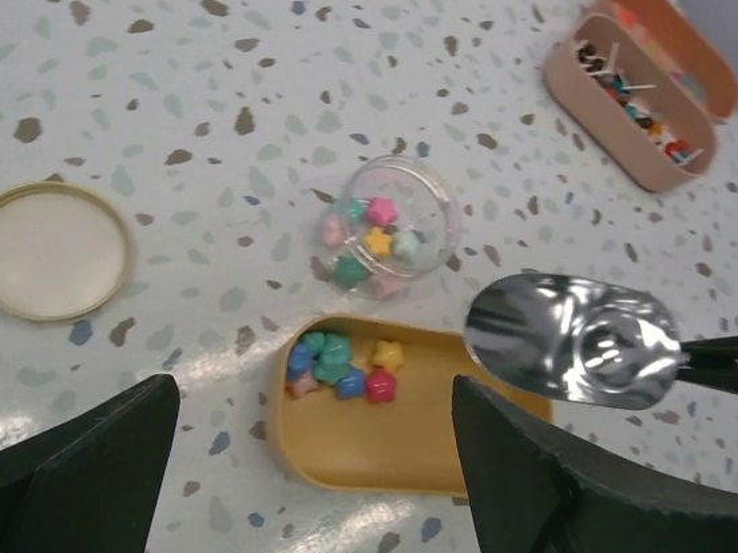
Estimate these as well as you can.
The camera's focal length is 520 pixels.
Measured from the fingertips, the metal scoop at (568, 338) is 0.157 m away.
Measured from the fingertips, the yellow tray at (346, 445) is 0.198 m away.
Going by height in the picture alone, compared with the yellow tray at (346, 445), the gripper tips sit higher.
